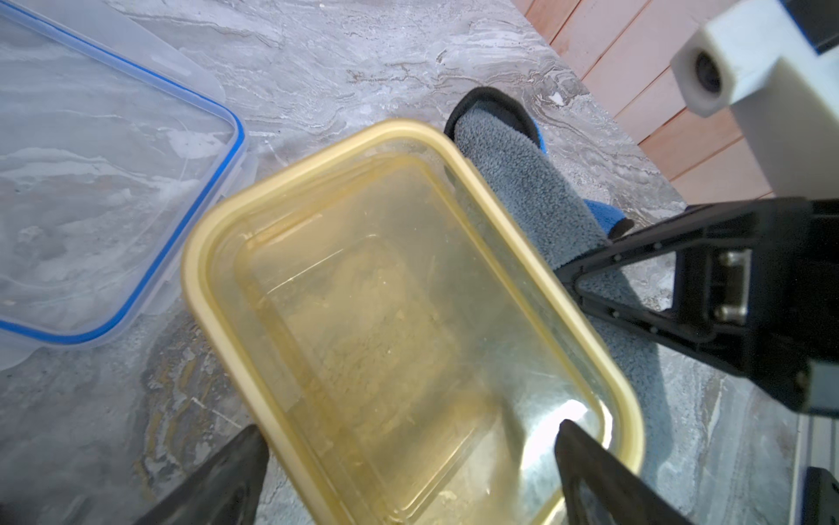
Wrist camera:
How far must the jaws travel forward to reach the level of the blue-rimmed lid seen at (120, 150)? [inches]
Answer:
4.6
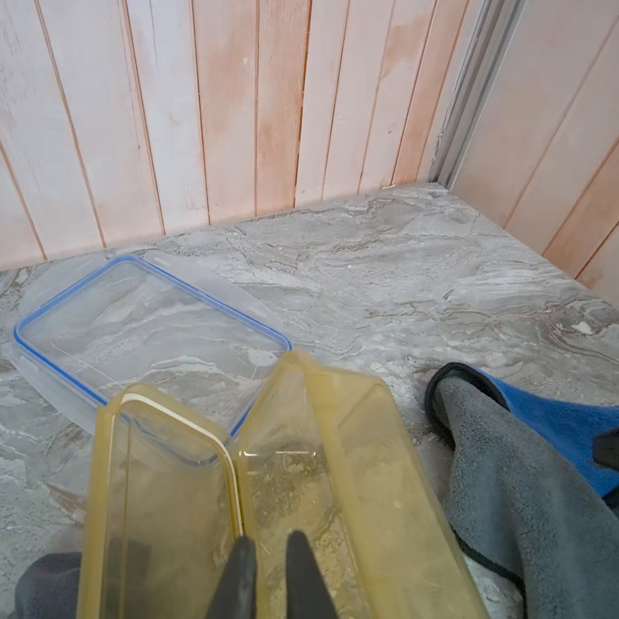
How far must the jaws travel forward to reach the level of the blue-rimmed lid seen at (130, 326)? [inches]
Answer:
10.8
